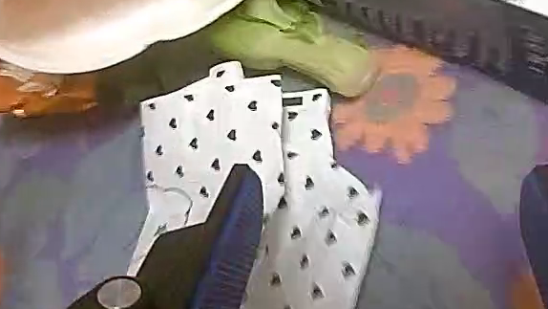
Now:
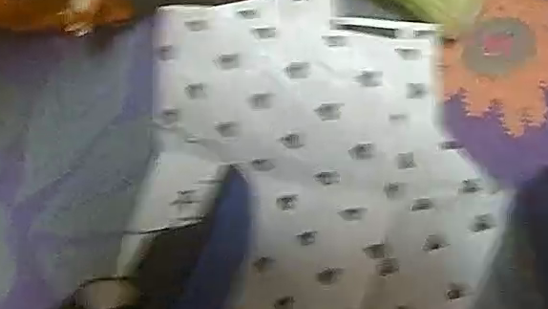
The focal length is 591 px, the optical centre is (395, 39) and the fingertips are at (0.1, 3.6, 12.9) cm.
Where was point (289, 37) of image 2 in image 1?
[223, 107]
